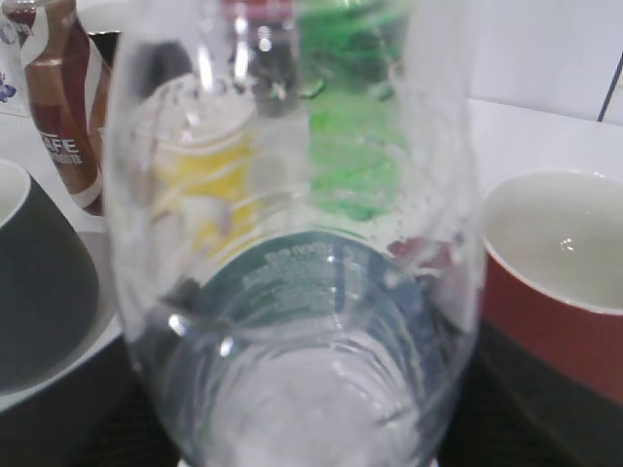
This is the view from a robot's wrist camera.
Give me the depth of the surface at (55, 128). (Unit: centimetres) about 28.4 cm
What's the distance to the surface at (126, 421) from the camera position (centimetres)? about 7.3 cm
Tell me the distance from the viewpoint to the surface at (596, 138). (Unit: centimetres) about 35.5 cm
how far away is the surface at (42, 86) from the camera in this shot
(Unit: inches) about 10.6 in
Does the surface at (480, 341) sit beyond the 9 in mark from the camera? no
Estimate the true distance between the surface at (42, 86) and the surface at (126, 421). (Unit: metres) about 0.253 m
